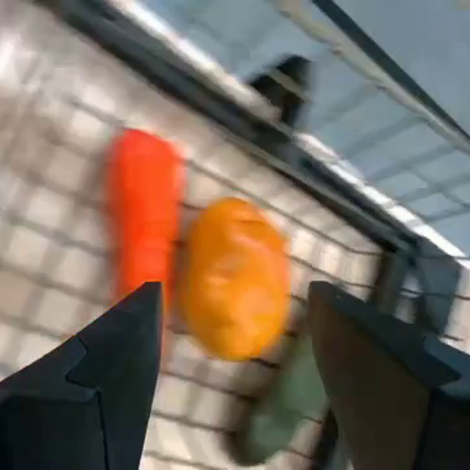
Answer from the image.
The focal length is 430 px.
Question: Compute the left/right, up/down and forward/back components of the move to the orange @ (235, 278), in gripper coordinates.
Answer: right by 0.2 in, then down by 1.9 in, then forward by 4.3 in

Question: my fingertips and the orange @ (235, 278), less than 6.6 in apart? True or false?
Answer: true

